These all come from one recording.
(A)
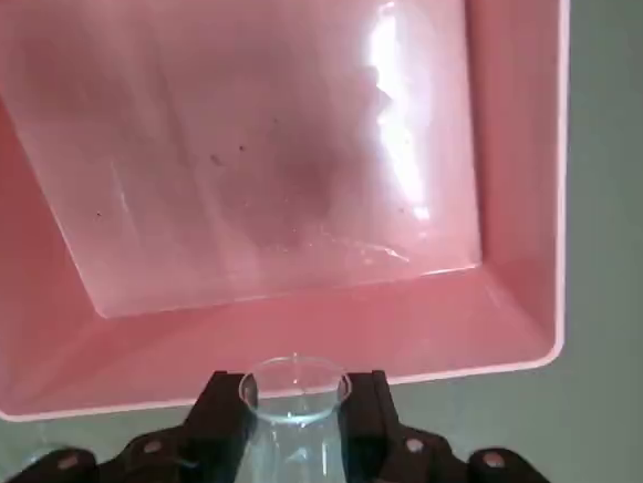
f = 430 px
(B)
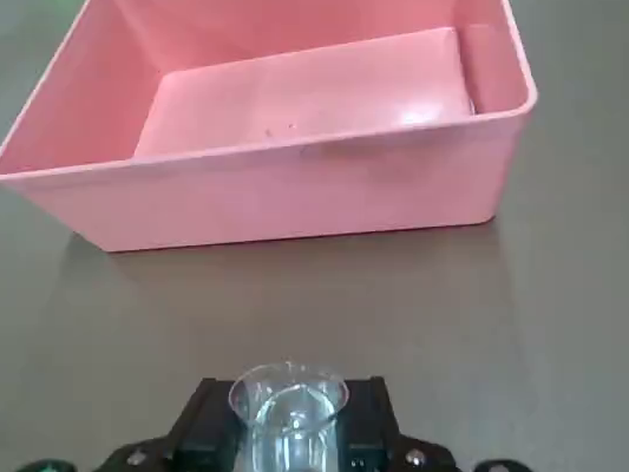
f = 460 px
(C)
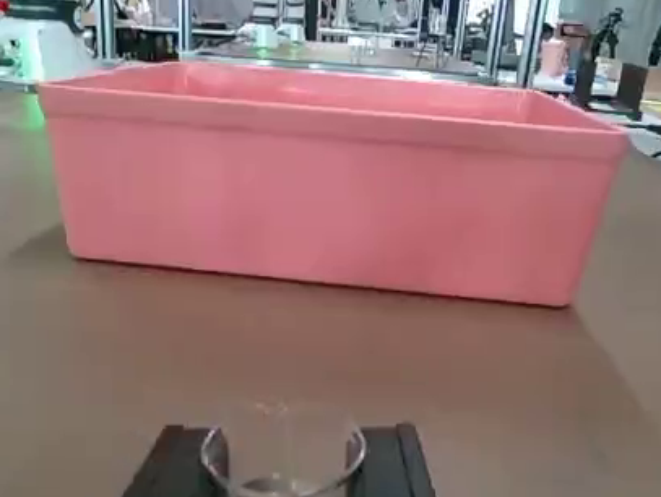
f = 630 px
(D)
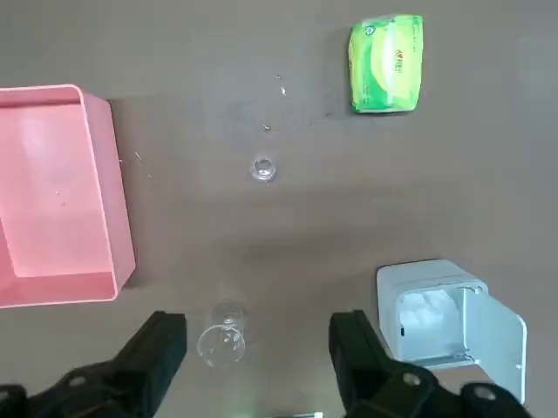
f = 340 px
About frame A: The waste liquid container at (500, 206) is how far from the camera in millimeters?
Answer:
The depth is 258 millimetres.
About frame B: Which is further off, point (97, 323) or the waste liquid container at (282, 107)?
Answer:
The waste liquid container at (282, 107) is the more distant one.
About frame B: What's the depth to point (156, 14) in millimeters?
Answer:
Roughly 438 millimetres from the viewpoint.
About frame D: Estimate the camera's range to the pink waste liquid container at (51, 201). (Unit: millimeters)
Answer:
Looks like 586 millimetres.
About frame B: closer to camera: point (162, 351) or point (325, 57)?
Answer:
Should be point (162, 351).
